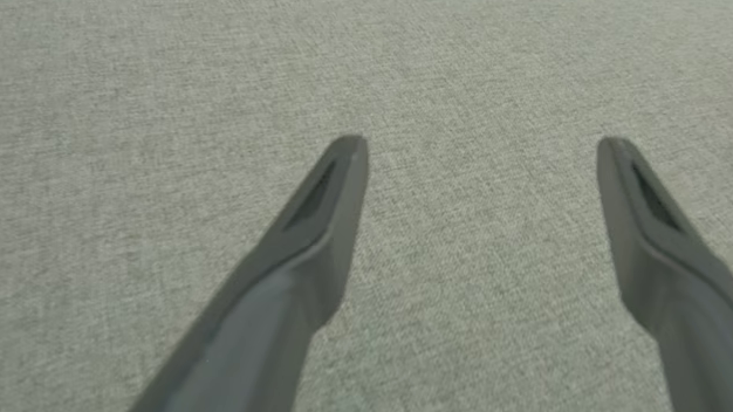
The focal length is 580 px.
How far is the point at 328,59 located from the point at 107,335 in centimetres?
12.3

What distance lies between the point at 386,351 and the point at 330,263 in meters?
0.063

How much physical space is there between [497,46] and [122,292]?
0.170 metres

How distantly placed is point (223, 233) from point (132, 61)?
0.289ft

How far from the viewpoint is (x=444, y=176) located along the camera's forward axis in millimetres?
179

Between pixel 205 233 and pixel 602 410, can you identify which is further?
pixel 205 233

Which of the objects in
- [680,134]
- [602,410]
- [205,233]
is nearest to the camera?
[602,410]

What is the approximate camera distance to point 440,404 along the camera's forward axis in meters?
0.133

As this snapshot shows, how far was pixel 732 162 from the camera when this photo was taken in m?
0.197

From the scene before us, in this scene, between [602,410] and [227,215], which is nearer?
[602,410]

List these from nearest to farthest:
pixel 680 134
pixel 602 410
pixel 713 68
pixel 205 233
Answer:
1. pixel 602 410
2. pixel 205 233
3. pixel 680 134
4. pixel 713 68

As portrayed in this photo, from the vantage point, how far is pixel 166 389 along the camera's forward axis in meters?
0.068

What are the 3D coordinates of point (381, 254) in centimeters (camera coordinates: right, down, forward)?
(0.4, 1.3, 15.8)

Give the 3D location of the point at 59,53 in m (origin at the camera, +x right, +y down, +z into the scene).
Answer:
(-0.105, -0.053, 0.209)

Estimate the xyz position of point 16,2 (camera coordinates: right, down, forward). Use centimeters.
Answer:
(-13.7, -8.1, 23.7)

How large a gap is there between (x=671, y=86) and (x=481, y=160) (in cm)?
11.1

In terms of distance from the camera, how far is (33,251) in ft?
0.500

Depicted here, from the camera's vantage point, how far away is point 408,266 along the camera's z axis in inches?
6.13

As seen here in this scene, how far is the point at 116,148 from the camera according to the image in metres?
0.178

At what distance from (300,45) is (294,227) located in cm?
15.4

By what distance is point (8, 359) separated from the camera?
135 millimetres

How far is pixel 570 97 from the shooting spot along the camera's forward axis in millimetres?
215

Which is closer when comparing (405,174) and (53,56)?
(405,174)
